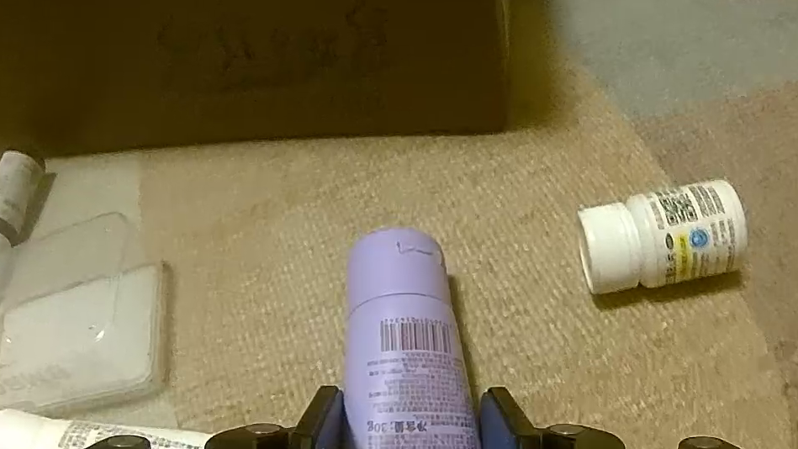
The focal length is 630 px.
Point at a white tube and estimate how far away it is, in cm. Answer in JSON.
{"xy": [19, 442], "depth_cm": 15.4}
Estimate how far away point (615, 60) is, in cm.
24.3
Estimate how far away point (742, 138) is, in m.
0.21
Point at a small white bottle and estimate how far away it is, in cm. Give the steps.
Location: (678, 234)
Edge pixels: (653, 191), (672, 283)
Span in the image = √((672 − 653)² + (283 − 191)²) = 94 px
True span ≈ 2.6 cm
Depth = focal length × true span ÷ span in the image = 630 × 2.6 ÷ 94 = 17.4 cm
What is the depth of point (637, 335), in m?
0.17
